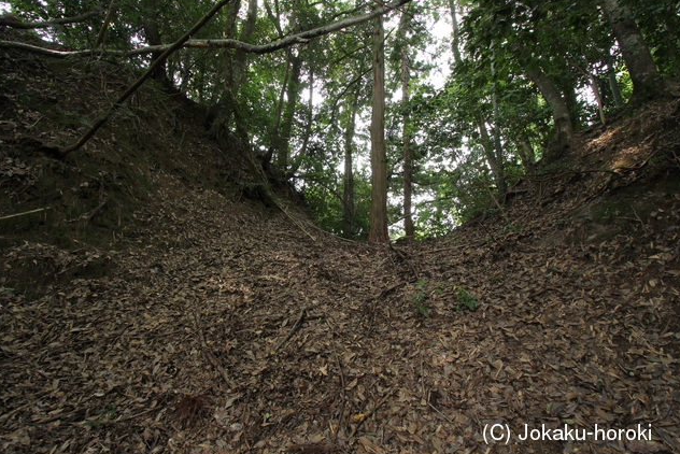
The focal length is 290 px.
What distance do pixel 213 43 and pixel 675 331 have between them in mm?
6255

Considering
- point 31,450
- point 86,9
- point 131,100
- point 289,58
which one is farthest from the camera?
point 289,58

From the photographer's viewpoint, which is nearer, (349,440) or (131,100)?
(349,440)

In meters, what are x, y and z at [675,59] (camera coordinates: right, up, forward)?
(6.25, 3.12, 5.49)

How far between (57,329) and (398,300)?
4070mm

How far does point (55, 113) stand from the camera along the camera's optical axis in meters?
5.02

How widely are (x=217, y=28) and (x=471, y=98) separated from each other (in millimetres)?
6381

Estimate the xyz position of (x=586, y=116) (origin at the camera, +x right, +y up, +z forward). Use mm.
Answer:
(6583, 2939, 7856)

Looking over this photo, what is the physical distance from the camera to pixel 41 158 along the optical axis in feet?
14.2

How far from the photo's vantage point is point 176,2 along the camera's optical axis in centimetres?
620

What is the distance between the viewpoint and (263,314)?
4013mm

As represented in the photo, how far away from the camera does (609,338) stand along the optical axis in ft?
9.12

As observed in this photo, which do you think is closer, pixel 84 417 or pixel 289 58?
pixel 84 417

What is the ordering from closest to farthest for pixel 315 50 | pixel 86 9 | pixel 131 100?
pixel 86 9 → pixel 131 100 → pixel 315 50

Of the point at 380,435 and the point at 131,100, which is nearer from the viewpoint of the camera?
the point at 380,435

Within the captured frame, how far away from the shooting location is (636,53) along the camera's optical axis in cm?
575

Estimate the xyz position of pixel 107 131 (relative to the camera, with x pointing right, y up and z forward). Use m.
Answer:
(-4.48, 1.83, 5.66)

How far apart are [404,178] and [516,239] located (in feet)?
23.5

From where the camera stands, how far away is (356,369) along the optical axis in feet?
10.4

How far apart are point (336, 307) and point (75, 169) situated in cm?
459

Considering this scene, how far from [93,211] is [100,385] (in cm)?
285

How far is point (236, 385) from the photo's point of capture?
295 centimetres

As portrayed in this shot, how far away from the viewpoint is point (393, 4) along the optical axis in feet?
14.1
